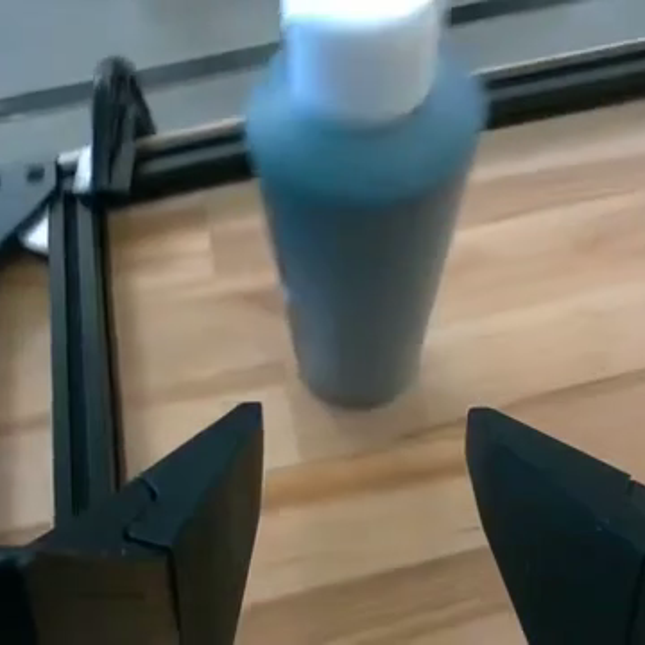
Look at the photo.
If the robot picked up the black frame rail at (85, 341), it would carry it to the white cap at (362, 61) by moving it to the right in the frame.
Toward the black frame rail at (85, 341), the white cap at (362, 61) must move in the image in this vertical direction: down.
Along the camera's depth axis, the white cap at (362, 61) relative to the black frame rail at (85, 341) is closer.
